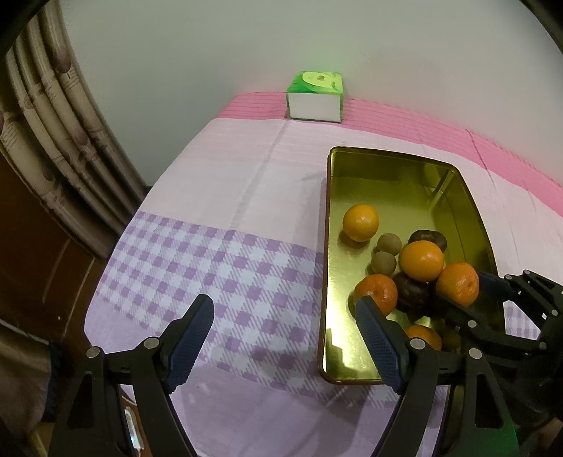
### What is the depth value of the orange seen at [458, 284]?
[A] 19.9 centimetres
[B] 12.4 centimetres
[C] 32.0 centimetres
[B]

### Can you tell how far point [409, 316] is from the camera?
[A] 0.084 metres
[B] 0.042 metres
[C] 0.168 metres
[C]

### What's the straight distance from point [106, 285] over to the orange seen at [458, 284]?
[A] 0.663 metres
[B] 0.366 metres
[B]

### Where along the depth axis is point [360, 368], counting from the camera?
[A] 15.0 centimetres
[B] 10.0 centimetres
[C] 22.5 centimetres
[A]

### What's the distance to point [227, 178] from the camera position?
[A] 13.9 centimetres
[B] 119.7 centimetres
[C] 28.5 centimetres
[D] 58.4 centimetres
[C]

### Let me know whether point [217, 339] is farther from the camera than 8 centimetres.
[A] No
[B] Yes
[B]

